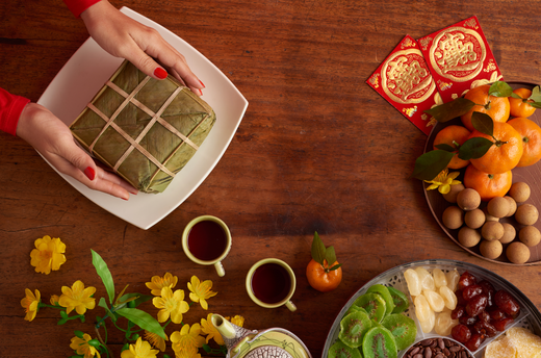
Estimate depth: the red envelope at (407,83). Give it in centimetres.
53.5 centimeters.

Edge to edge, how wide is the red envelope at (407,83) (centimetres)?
7.7 centimeters.

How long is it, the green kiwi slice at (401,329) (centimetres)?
4.1 centimeters.

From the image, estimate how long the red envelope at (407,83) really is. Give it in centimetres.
13.2 centimeters.

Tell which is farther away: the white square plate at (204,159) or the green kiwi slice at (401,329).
The white square plate.

